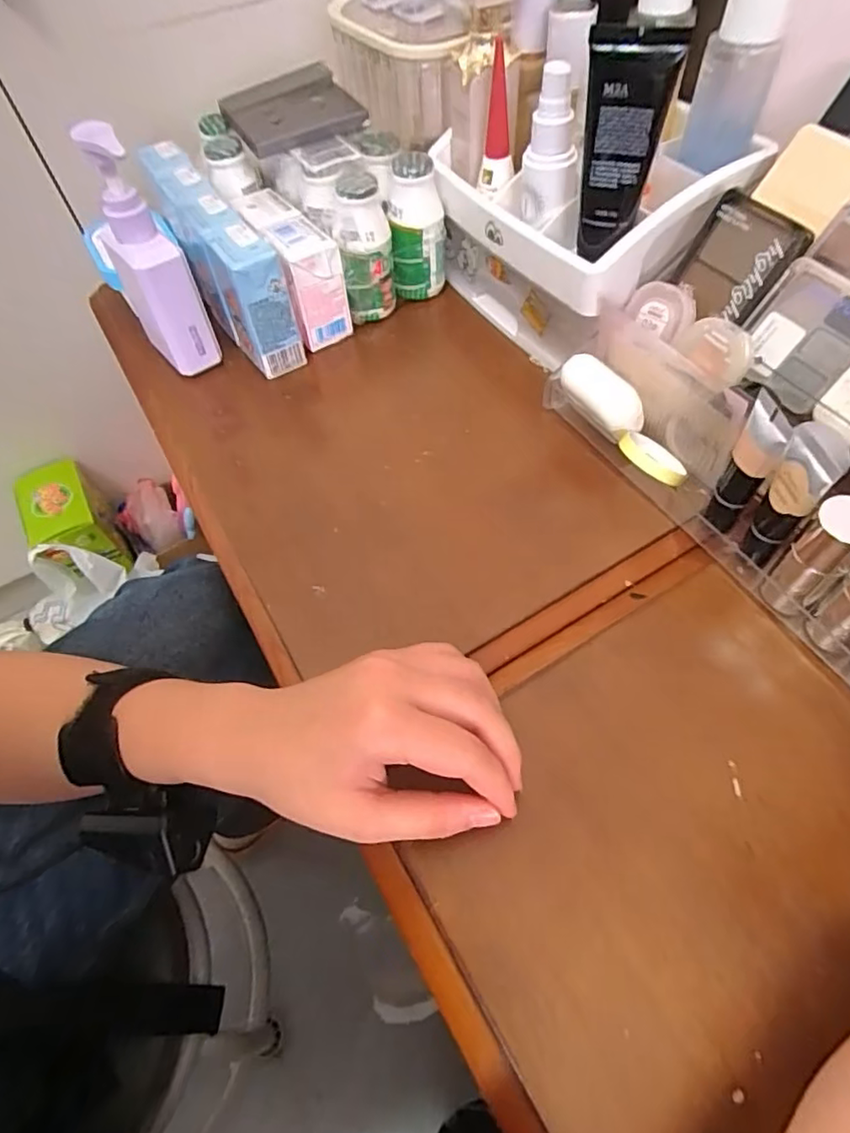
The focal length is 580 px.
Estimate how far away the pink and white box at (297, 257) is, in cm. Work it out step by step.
Opposite edges: (264, 188), (343, 340)
Actual size: about 13.1 cm
Size in the image = sqrt((343 - 264)^2 + (340 - 188)^2) = 171 px
Depth = focal length * actual size / size in the image = 580 * 13.1 / 171 = 44.4 cm
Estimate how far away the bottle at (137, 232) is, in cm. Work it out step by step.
Opposite edges: (70, 129), (207, 370)
Actual size: about 18.5 cm
Size in the image = sqrt((207 - 70)^2 + (370 - 129)^2) = 277 px
Depth = focal length * actual size / size in the image = 580 * 18.5 / 277 = 38.7 cm
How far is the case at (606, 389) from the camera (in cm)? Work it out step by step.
Opposite edges: (565, 361), (642, 429)
Actual size: about 6.3 cm
Size in the image = sqrt((642 - 565)^2 + (429 - 361)^2) = 103 px
Depth = focal length * actual size / size in the image = 580 * 6.3 / 103 = 35.5 cm
